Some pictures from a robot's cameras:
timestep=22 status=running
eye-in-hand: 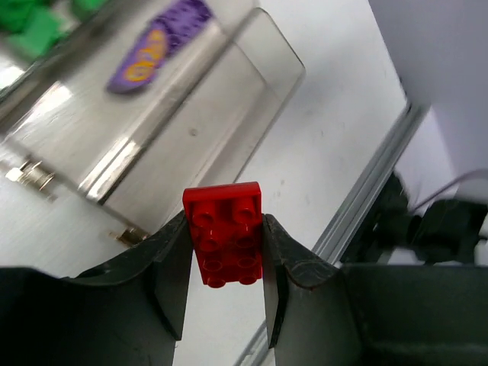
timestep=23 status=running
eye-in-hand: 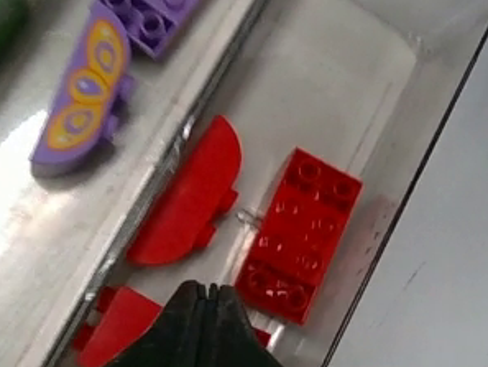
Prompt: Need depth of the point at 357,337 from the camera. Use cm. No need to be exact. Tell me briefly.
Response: Close to 27 cm.

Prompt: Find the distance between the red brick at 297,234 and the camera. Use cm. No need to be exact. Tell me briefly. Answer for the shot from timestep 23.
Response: Looks like 25 cm.

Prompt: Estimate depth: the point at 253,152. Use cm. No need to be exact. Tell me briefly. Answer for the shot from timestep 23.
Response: Estimated at 28 cm.

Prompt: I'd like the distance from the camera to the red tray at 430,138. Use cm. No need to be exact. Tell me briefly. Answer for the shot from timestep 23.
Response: Somewhere near 24 cm.

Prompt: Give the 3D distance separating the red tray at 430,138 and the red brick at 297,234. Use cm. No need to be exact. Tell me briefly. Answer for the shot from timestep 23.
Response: Straight line: 6 cm.

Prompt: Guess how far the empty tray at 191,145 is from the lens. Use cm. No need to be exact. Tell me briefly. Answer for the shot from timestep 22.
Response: Approximately 30 cm.

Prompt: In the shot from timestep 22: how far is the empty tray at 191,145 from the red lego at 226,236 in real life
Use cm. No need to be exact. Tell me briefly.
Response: I'd say 18 cm.

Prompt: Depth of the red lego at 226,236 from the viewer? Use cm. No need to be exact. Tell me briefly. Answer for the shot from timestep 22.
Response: Roughly 14 cm from the viewpoint.

